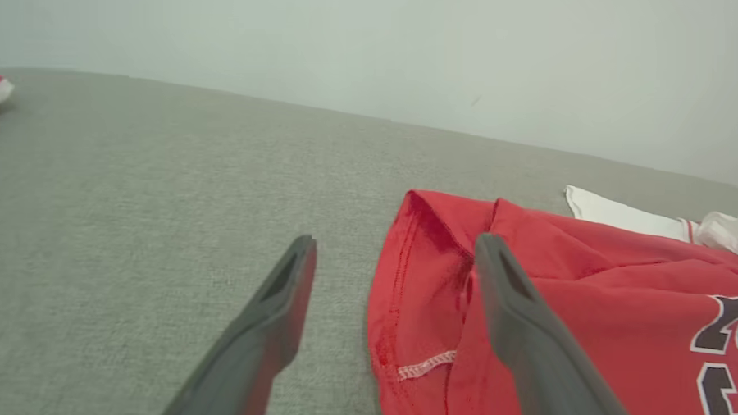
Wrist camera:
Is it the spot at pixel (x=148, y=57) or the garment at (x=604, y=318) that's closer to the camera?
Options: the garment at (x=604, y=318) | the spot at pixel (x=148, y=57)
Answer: the garment at (x=604, y=318)
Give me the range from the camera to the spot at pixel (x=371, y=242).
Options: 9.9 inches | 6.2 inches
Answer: 9.9 inches
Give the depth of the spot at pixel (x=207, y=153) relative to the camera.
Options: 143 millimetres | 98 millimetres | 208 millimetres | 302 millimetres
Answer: 302 millimetres
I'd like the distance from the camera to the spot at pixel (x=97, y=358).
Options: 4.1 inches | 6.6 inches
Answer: 6.6 inches
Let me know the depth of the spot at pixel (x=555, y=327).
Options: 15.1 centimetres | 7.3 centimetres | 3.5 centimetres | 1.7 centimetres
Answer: 7.3 centimetres
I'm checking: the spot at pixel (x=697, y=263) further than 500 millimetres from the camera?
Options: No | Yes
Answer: No
